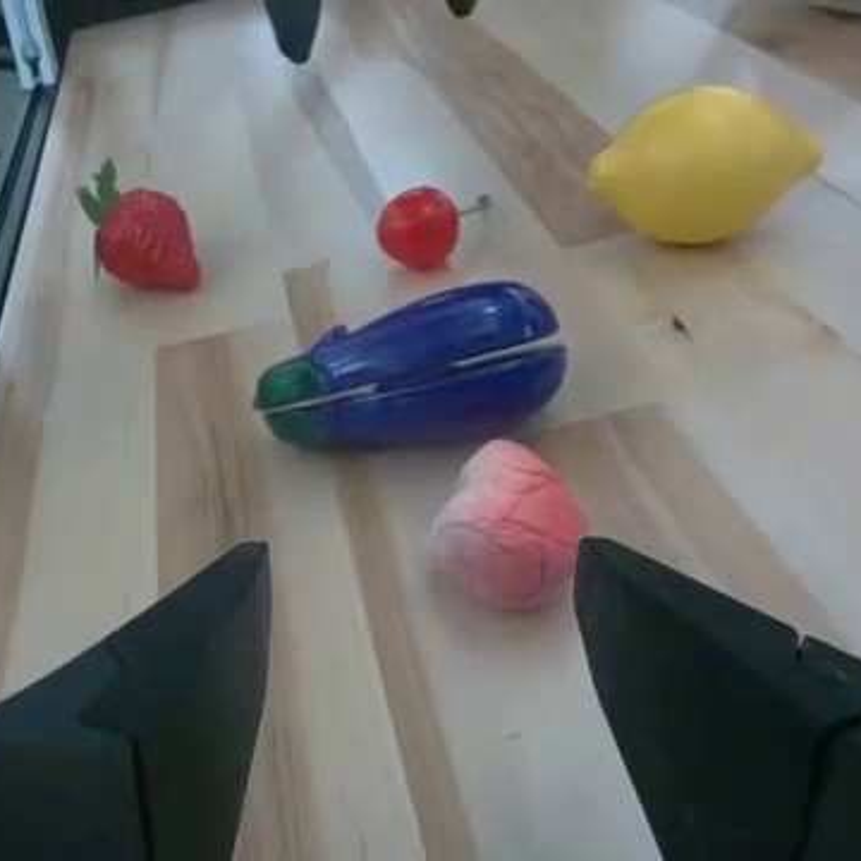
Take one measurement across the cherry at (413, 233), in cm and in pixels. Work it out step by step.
Real size ≈ 2.5 cm
Edge pixels: (394, 260), (445, 193)
Apparent size = √((445 − 394)² + (260 − 193)²) = 84 px
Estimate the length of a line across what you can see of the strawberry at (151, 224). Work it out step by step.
Real size ≈ 2.9 cm
Edge pixels: (97, 239), (185, 216)
Apparent size = √((185 − 97)² + (239 − 216)²) = 91 px
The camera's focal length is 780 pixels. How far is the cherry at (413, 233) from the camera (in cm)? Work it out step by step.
Depth = focal length × real size / apparent size = 780 × 2.5 / 84 = 23.2 cm
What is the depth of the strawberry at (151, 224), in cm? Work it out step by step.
Depth = focal length × real size / apparent size = 780 × 2.9 / 91 = 24.9 cm
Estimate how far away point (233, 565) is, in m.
0.095
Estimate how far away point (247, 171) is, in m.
0.320
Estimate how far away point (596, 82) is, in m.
0.328
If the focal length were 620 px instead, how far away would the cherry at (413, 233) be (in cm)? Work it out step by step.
Depth = focal length × real size / apparent size = 620 × 2.5 / 84 = 18.5 cm
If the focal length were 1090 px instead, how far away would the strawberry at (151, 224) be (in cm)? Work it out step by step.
Depth = focal length × real size / apparent size = 1090 × 2.9 / 91 = 34.7 cm
